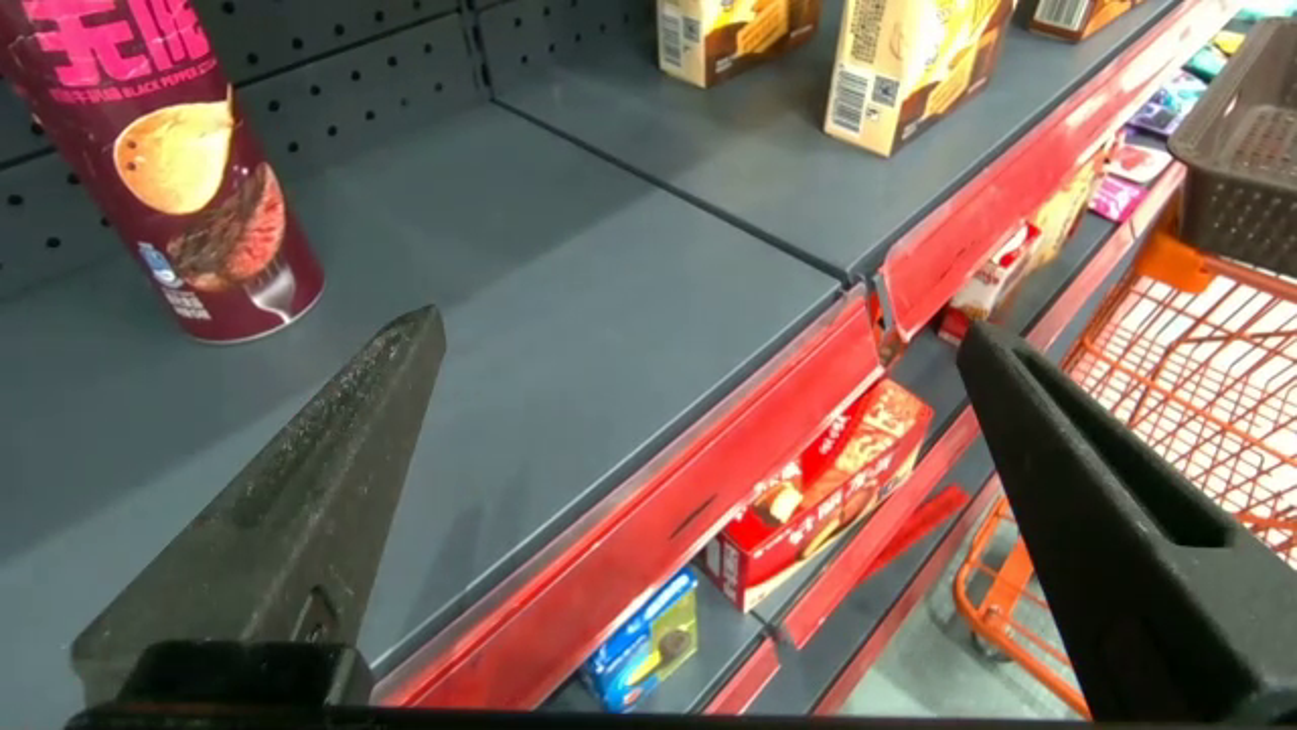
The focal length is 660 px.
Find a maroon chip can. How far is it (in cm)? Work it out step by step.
Pixel: (110, 67)
Opposite edges: (96, 197), (233, 100)
Span in pixels = √((233 − 96)² + (197 − 100)²) = 168 px
Physical span ≈ 5.9 cm
Distance = focal length × physical span / span in pixels = 660 × 5.9 / 168 = 23.2 cm
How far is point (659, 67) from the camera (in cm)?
42.9
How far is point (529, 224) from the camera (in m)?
0.323
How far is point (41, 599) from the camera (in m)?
0.211
